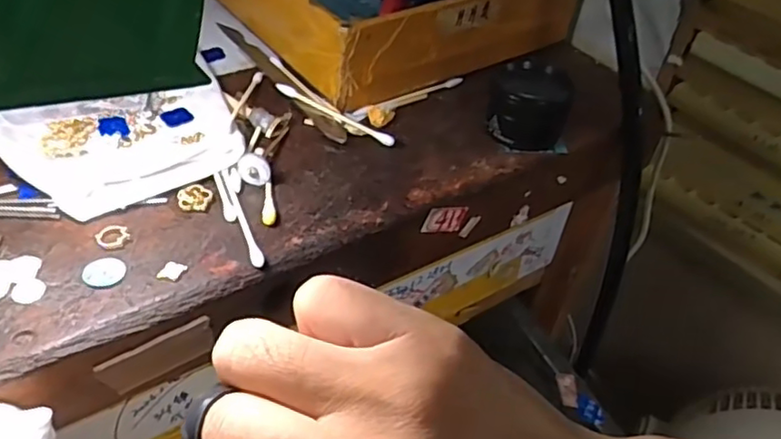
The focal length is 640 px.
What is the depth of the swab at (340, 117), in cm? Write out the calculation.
Opposite edges: (274, 85), (394, 144)
Physical size ≈ 6.9 cm
Size in the image = √((394 - 274)² + (144 - 85)²) = 134 px
Distance = focal length · physical size / size in the image = 640 · 6.9 / 134 = 33.0 cm
